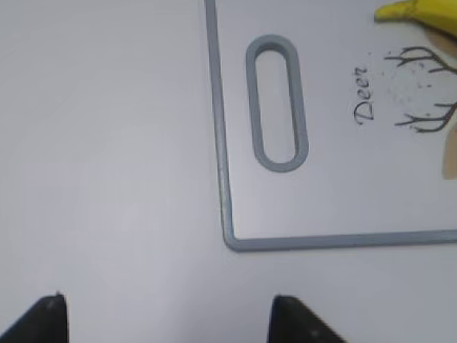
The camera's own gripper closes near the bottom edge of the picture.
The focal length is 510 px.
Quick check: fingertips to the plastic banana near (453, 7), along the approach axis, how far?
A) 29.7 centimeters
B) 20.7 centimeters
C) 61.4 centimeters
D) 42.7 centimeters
A

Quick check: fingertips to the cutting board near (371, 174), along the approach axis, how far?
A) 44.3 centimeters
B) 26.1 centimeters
B

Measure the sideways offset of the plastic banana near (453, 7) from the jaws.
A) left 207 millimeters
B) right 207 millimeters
B

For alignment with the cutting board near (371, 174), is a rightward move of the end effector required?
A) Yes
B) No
A

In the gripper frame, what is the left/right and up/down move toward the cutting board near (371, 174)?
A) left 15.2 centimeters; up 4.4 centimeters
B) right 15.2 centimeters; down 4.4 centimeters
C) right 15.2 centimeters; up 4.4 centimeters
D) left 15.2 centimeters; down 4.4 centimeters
B

